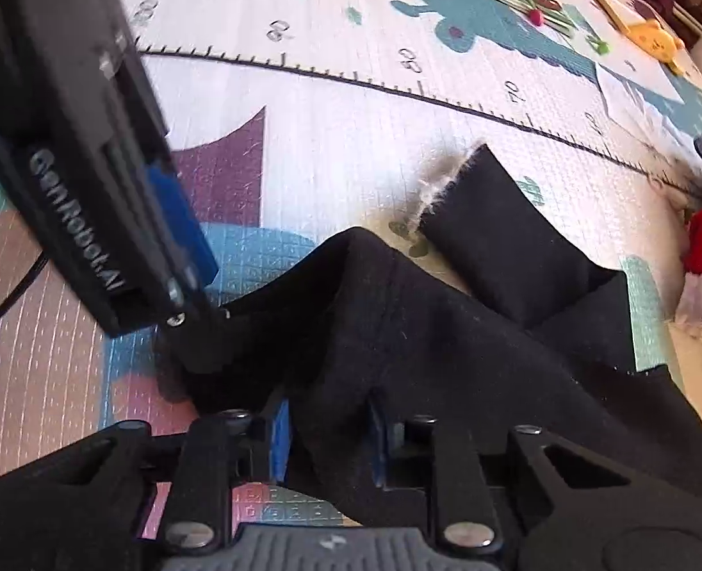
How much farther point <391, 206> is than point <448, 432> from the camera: 16.9 centimeters.
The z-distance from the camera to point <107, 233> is 8.2 centimeters.
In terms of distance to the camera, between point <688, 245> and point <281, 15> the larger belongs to point <688, 245>.
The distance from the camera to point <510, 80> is 38.2 centimeters.
